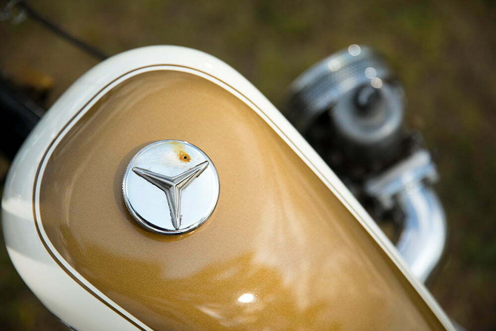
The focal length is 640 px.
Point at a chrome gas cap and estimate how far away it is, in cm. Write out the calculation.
Location: (171, 186)
Edges: (122, 192), (218, 182)
Size in the image = √((218 − 122)² + (192 − 182)²) = 97 px
Real size ≈ 6.4 cm
Depth = focal length × real size ÷ size in the image = 640 × 6.4 ÷ 97 = 42.2 cm
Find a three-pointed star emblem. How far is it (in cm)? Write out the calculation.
Location: (173, 186)
Edges: (134, 166), (181, 192)
Size in the image = √((181 − 134)² + (192 − 166)²) = 54 px
Real size ≈ 3.5 cm
Depth = focal length × real size ÷ size in the image = 640 × 3.5 ÷ 54 = 41.5 cm
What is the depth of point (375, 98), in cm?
58.8
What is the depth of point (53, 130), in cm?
43.7
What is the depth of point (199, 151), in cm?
43.3
